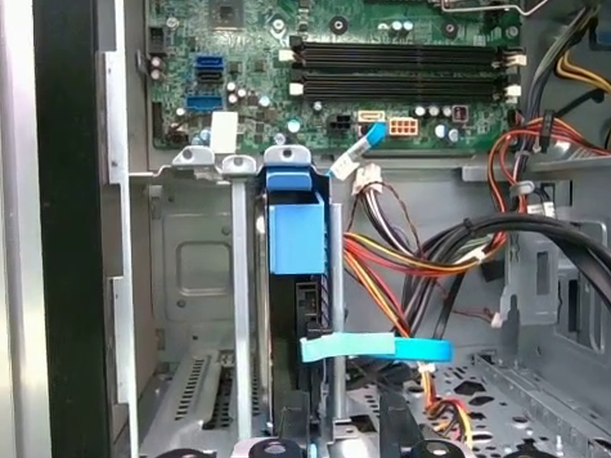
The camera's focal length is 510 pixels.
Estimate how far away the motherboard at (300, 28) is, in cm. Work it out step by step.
Real size: about 24.3 cm
Edges: (148, 28), (519, 28)
Size in pixels = 519 - 148 = 371 px
Distance from the camera = focal length * real size / size in pixels = 510 * 24.3 / 371 = 33.4 cm
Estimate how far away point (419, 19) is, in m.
0.339
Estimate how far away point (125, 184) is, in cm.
17.5
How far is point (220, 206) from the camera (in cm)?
34.3
